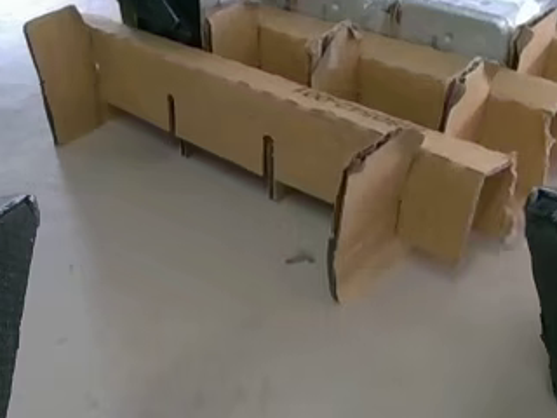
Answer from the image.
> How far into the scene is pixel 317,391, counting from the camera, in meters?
0.170 m.
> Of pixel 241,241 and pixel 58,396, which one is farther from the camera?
Pixel 241,241.
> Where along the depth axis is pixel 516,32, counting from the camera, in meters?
0.227 m.
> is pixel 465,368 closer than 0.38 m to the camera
Yes.
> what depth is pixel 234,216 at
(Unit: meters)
0.225 m.
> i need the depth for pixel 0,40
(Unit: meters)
0.345 m.
